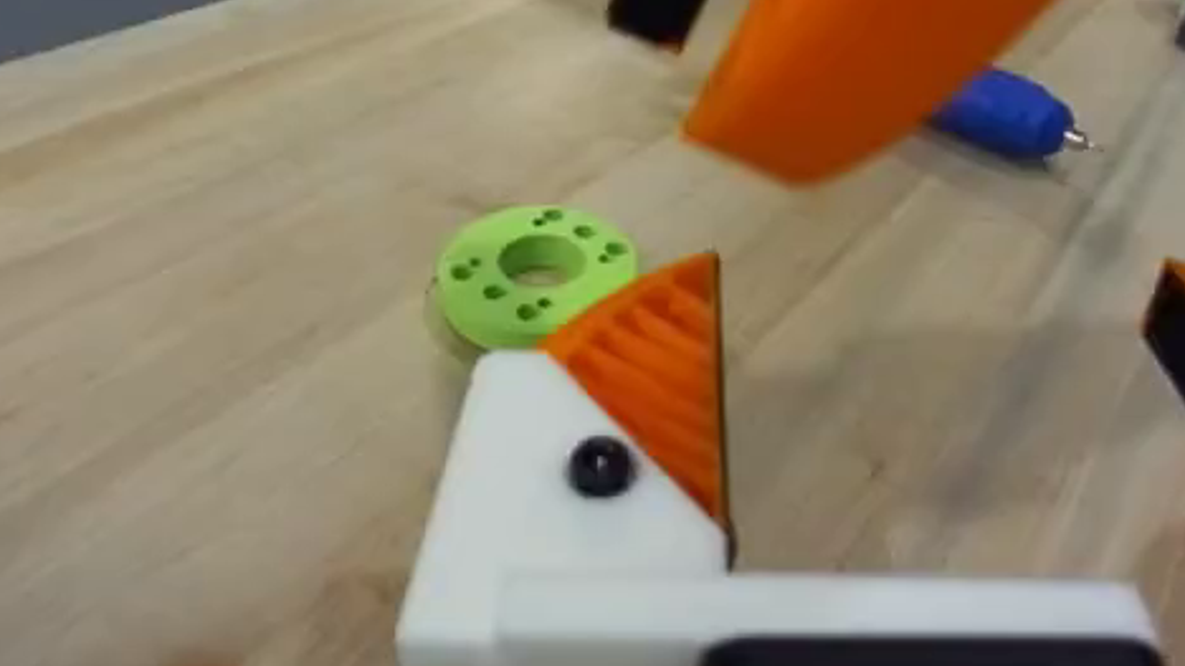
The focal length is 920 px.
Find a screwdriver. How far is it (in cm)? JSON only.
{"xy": [1001, 115], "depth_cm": 55.2}
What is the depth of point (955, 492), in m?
0.362
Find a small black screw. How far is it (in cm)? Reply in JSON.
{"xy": [603, 459], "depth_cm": 15.8}
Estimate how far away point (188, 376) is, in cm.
36.2
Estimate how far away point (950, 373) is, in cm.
41.6
